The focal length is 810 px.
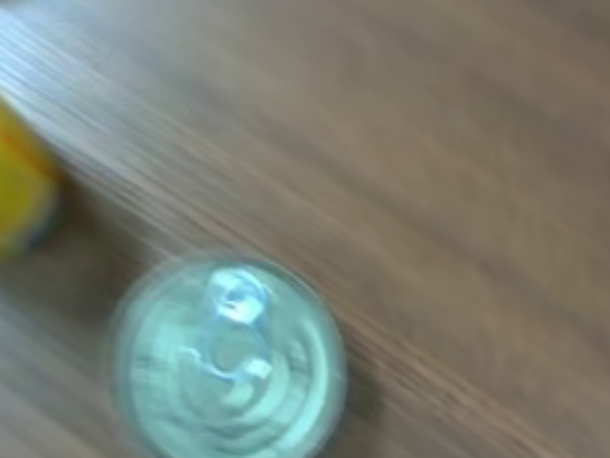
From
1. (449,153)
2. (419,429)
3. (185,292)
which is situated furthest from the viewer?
(449,153)

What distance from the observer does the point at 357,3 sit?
0.323 meters

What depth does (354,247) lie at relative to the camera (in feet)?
0.996

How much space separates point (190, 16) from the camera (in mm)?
321

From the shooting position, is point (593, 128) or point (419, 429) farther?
point (593, 128)

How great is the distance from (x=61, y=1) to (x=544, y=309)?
223 millimetres

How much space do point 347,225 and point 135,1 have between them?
0.124 m

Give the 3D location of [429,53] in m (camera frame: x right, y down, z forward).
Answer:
(0.048, -0.069, 0.319)

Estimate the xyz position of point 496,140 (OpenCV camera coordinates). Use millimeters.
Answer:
(73, -34, 313)

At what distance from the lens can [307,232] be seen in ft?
0.998

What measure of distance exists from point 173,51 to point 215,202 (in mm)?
64

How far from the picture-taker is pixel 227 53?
31.8 centimetres

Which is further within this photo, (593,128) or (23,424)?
(593,128)

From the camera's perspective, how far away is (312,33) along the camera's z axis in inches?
12.61

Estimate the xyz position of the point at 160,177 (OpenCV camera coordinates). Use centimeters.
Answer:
(-5.6, -2.0, 30.7)

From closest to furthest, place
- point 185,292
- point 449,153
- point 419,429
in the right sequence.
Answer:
point 185,292 → point 419,429 → point 449,153

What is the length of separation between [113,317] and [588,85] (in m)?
0.202

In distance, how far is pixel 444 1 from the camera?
324 mm

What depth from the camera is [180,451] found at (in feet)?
0.850

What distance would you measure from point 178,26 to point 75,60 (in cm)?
4.3

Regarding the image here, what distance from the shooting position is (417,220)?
12.05 inches

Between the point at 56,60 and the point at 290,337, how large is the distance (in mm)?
148

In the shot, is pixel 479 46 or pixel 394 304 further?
pixel 479 46
